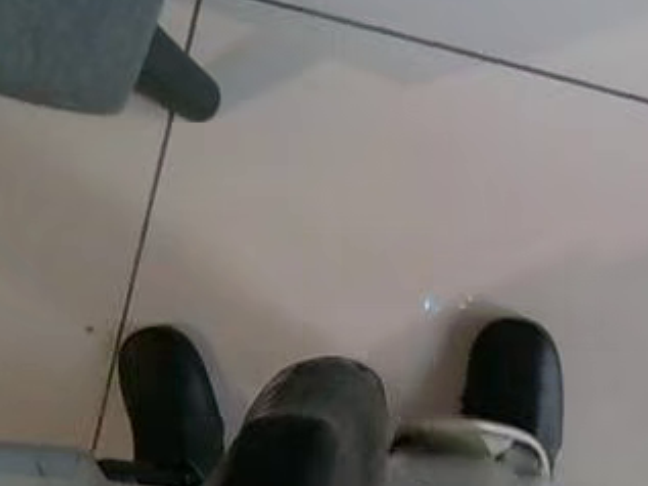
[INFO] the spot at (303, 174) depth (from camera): 0.640 m
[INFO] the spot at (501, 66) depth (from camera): 0.596 m
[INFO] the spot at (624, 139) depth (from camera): 0.580 m
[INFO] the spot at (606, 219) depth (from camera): 0.590 m
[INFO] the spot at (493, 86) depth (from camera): 0.599 m
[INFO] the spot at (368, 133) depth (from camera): 0.627 m
